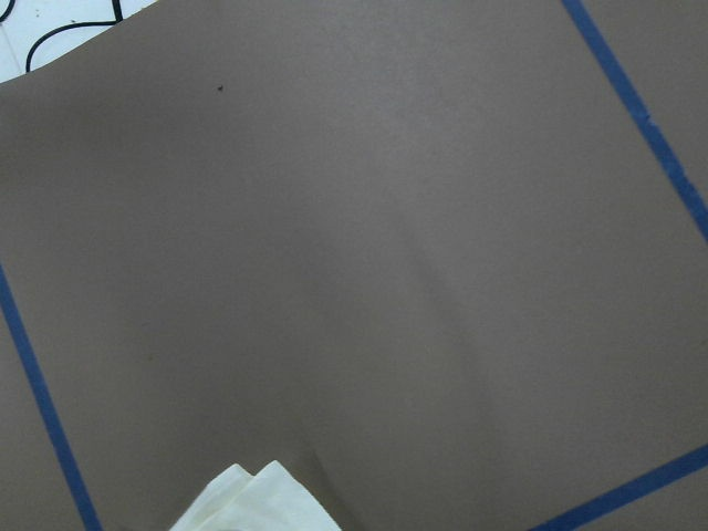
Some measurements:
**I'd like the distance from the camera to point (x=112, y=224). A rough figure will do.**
I'd say 331 millimeters.

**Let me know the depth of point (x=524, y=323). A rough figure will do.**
Maybe 292 millimeters.

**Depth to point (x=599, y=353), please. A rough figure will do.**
About 285 millimeters.

